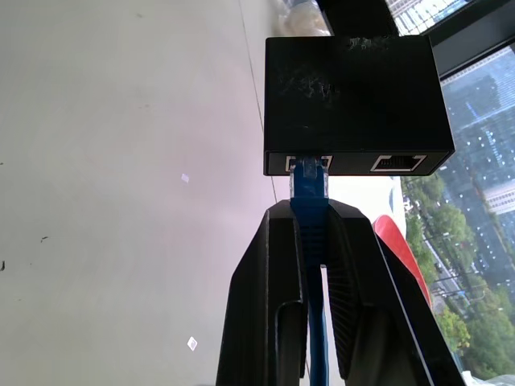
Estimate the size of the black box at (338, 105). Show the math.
True size ≈ 5.6 cm
Endpoints: (265, 105), (444, 105)
Size in pixels = 444 − 265 = 179 px
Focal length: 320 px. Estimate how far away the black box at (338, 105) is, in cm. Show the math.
Depth = focal length × true size / size in pixels = 320 × 5.6 / 179 = 10.0 cm
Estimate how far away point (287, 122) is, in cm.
9.7
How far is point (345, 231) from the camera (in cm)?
7.5
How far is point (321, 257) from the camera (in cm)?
8.7
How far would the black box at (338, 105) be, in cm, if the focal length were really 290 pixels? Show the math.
Depth = focal length × true size / size in pixels = 290 × 5.6 / 179 = 9.1 cm
